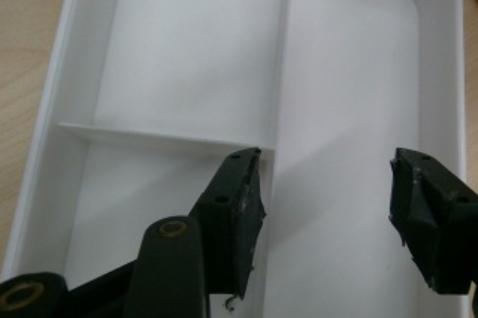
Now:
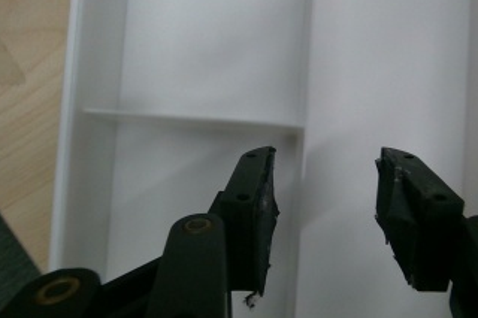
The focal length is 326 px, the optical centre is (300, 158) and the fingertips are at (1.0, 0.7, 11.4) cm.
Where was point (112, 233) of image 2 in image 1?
[73, 250]
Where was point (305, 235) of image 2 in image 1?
[273, 253]
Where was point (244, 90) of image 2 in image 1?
[218, 115]
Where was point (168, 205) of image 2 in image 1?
[134, 220]
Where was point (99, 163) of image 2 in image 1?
[67, 178]
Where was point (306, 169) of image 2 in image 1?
[276, 189]
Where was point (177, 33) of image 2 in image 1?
[157, 62]
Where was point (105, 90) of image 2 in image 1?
[81, 108]
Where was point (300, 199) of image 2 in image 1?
[270, 217]
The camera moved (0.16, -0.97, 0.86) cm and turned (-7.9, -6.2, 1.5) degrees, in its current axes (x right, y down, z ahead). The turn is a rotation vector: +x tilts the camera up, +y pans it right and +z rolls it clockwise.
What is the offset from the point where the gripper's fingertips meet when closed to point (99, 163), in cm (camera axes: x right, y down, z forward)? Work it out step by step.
Match in image 1: (67, 178)
Lens distortion: small
Without the rotation = (67, 178) rotated by (7.9, 6.2, -1.5) degrees = (117, 138)
Disparity in y = 138 − 163 = -25 px
Pixels from centre = 138 − 158 = -20 px
Depth = (focal length × move down − pixels from centre × move ahead) / disparity = (326 × (-0.97) − (-20) × 0.86) / (-25) = (-316.22 − (-17.2)) / (-25) = -299.02 / (-25) = 12.0 cm
Right of the camera = (x − centre x) × depth / focal length = (99 − 300) × 12.0 / 326 = -7.4 cm
Down from the camera = (y − centre y) × depth / focal length = (163 − 158) × 12.0 / 326 = 0.2 cm
From the fingertips = (right, down, depth) − fingertips = (-7.4, 0.2, 12.0) − (1.0, 0.7, 11.4) = (-8.4, -0.5, 0.6) cm
Between the fingers? no
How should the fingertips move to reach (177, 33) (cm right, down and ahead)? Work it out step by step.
Match in image 1: (157, 62)
Lens distortion: small
Without the rotation = (157, 62) rotated by (7.9, 6.2, -1.5) degrees = (188, 19)
Disparity in y = 19 − 33 = -14 px
Pixels from centre = 19 − 158 = -139 px
Depth = (focal length × move down − pixels from centre × move ahead) / disparity = (326 × (-0.97) − (-139) × 0.86) / (-14) = (-316.22 − (-119.54)) / (-14) = -196.68 / (-14) = 14.0 cm
Right of the camera = (x − centre x) × depth / focal length = (177 − 300) × 14.0 / 326 = -5.3 cm
Down from the camera = (y − centre y) × depth / focal length = (33 − 158) × 14.0 / 326 = -5.4 cm
From the fingertips = (right, down, depth) − fingertips = (-5.3, -5.4, 14.0) − (1.0, 0.7, 11.4) = (-6.3, -6.1, 2.6) cm
Between the fingers? no
